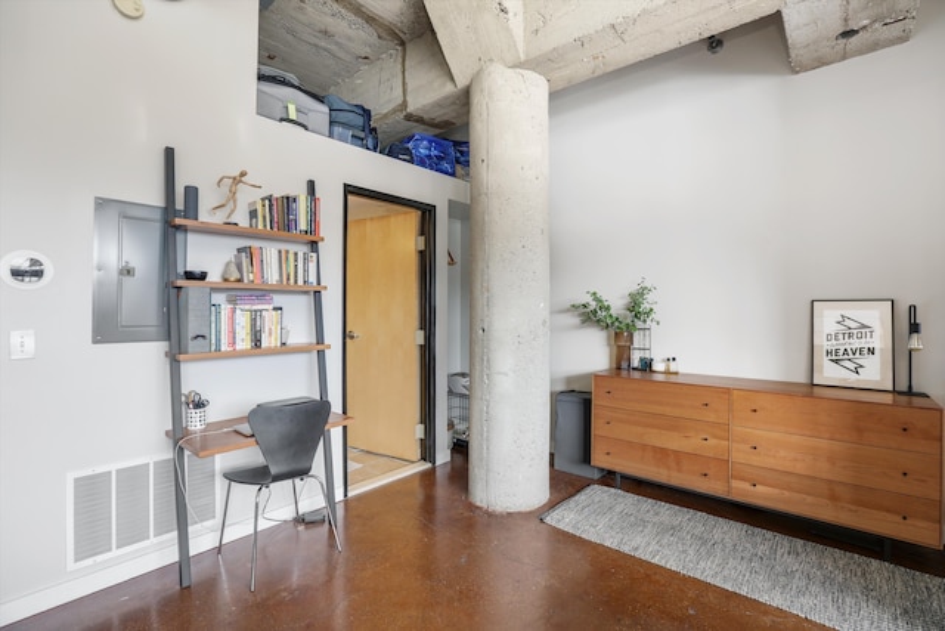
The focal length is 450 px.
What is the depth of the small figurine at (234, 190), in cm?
256.2
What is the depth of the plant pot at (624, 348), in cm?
352.5
